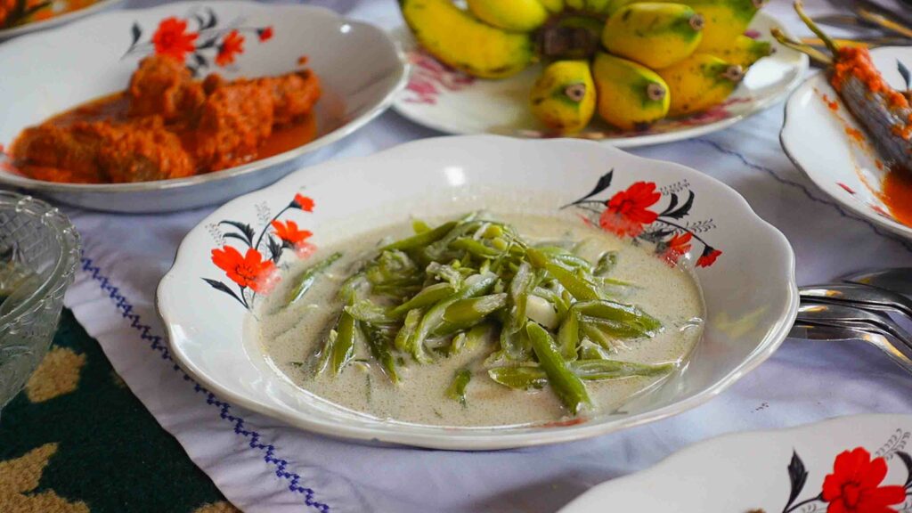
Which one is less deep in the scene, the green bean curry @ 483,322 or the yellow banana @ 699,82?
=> green bean curry
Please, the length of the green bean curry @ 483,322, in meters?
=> 0.153
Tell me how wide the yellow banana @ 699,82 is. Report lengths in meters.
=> 0.034
